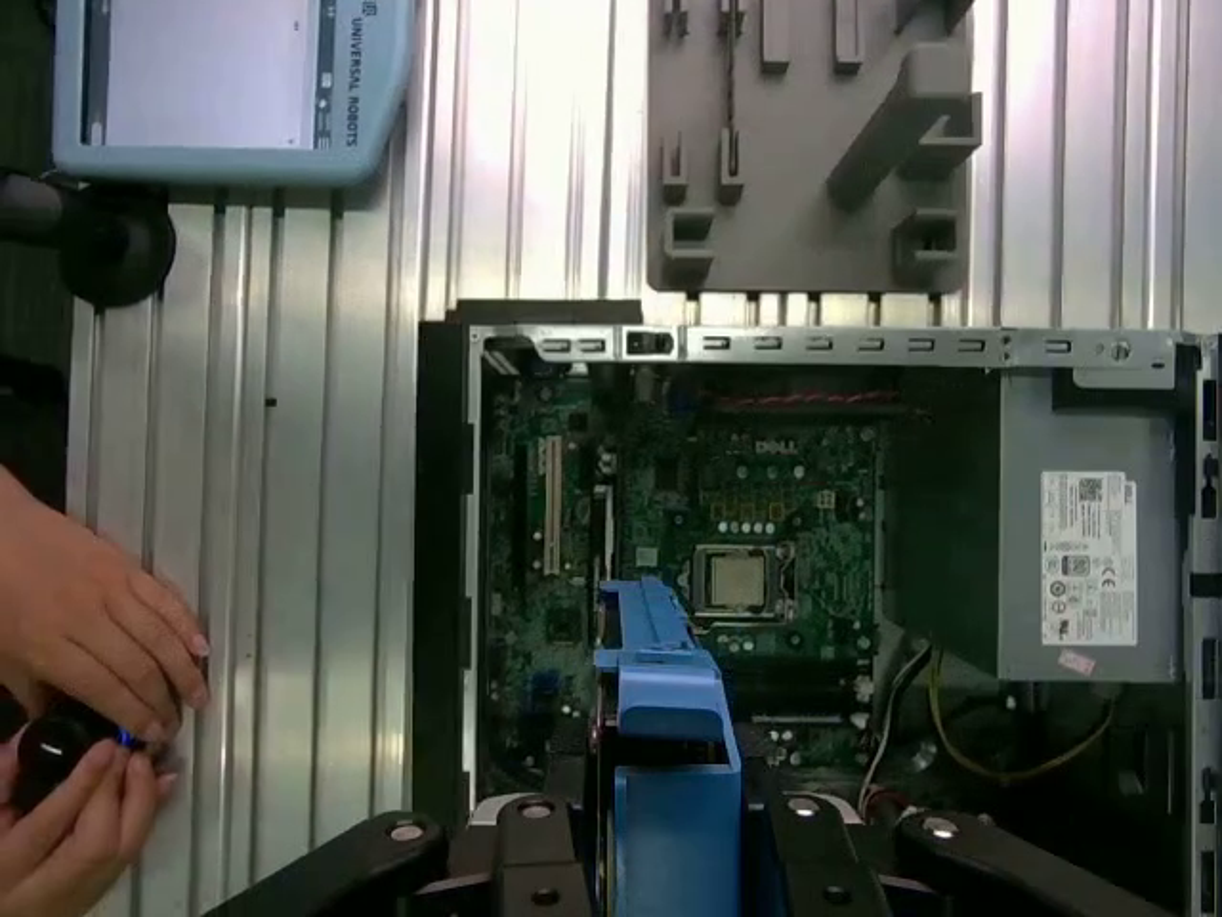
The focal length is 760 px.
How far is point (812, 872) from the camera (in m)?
0.10
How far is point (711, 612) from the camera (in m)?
0.48
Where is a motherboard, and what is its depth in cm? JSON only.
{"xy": [686, 554], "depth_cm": 48.1}
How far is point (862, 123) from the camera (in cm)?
48.8
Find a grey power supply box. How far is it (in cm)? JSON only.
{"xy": [1089, 516], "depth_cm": 33.4}
